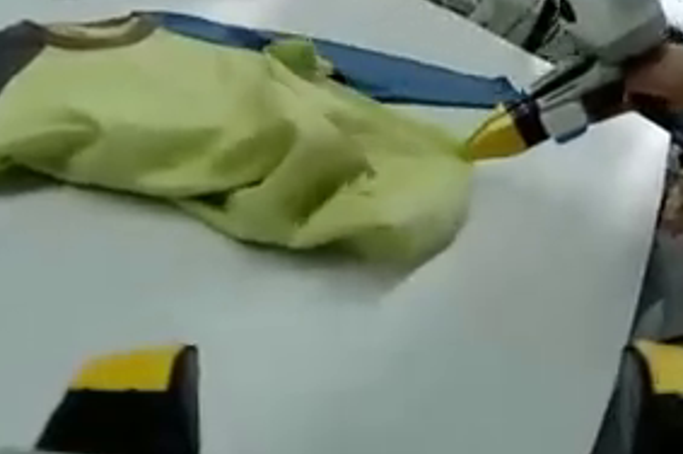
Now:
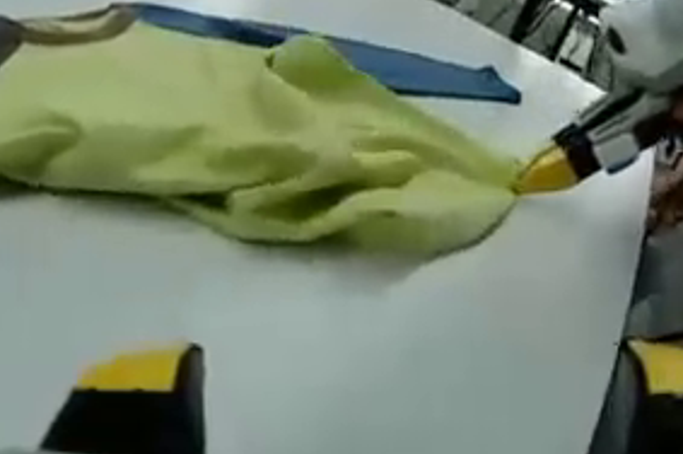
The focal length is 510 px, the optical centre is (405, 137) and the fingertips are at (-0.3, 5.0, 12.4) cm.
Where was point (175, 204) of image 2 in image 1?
[181, 204]
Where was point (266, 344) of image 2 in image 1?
[262, 348]
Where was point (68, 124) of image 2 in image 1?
[87, 122]
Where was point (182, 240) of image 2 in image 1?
[188, 238]
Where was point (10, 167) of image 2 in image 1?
[34, 159]
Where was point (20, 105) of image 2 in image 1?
[43, 103]
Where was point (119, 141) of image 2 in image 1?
[137, 141]
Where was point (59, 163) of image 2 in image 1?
[79, 159]
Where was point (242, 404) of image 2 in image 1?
[237, 407]
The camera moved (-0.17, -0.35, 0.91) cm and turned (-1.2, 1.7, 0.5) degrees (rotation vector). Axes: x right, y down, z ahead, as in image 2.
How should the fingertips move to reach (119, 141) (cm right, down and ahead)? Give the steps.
In image 1: (137, 141)
Lens distortion: too large to triangulate
Depth ≈ 22.1 cm
Right of the camera ≈ -14.0 cm
Down from the camera ≈ 0.2 cm
Offset = (right, down, depth) - fingertips = (-14.0, 0.2, 22.1) - (-0.3, 5.0, 12.4) = (-13.7, -4.8, 9.7) cm
Is that point where the fingertips would close? no
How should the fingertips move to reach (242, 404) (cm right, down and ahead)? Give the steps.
In image 1: (237, 407)
Lens distortion: too large to triangulate
Depth ≈ 16.3 cm
Right of the camera ≈ -6.0 cm
Down from the camera ≈ 9.9 cm
Offset = (right, down, depth) - fingertips = (-6.0, 9.9, 16.3) - (-0.3, 5.0, 12.4) = (-5.7, 4.9, 3.9) cm
Is that point where the fingertips would close? no
